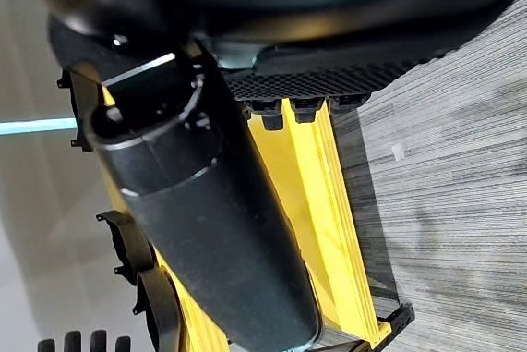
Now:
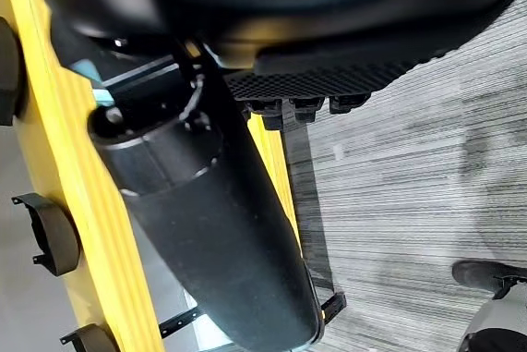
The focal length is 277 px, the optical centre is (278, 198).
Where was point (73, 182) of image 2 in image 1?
hidden
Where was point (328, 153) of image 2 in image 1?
[386, 154]
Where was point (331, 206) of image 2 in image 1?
[392, 210]
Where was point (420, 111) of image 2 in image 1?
[495, 99]
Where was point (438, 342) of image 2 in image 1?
out of view
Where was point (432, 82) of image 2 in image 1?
[508, 66]
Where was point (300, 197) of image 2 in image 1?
[357, 202]
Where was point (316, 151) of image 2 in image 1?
[372, 153]
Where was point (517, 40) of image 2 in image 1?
out of view
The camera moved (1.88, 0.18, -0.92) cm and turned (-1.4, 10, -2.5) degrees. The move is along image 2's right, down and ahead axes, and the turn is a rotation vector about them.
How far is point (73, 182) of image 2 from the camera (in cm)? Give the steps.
In image 1: hidden, so can't triangulate
Depth by eye ≈ 41.9 cm
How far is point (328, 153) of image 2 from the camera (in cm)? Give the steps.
In image 1: (386, 154)
Lens distortion: small
Corrected for the turn = (386, 154) rotated by (1.4, -10, 2.5) degrees = (336, 153)
Disparity in x = 336 - 328 = 8 px, too small to triangulate
Depth by eye ≈ 78.8 cm
